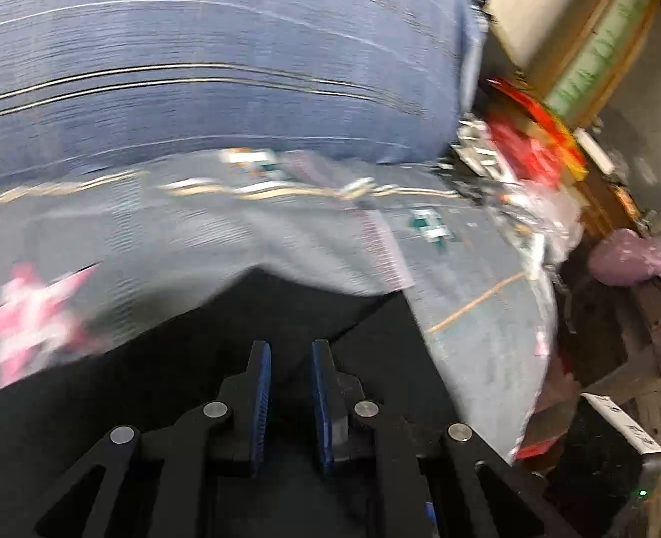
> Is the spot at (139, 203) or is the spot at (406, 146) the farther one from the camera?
spot at (406, 146)
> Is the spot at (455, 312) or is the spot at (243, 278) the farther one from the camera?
spot at (455, 312)
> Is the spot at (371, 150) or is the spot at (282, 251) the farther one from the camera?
spot at (371, 150)
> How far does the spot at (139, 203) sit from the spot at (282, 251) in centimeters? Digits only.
12.6
